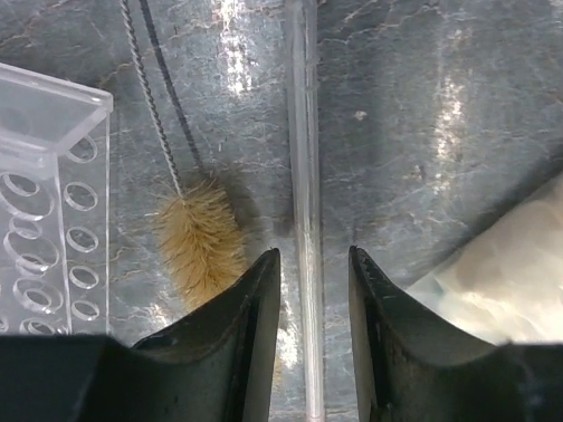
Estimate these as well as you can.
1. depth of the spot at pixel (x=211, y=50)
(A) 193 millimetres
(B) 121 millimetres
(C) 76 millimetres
(B) 121 millimetres
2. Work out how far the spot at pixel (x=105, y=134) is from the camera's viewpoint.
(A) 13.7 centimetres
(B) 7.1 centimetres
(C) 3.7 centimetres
(A) 13.7 centimetres
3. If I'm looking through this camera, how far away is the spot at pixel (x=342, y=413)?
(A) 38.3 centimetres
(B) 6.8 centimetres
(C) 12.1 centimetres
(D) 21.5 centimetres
(D) 21.5 centimetres
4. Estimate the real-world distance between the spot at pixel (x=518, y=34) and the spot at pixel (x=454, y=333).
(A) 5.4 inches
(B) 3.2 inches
(B) 3.2 inches
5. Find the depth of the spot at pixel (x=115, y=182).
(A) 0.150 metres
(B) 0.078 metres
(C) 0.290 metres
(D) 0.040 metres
(A) 0.150 metres
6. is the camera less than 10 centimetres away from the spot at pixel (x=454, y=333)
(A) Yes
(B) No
(A) Yes
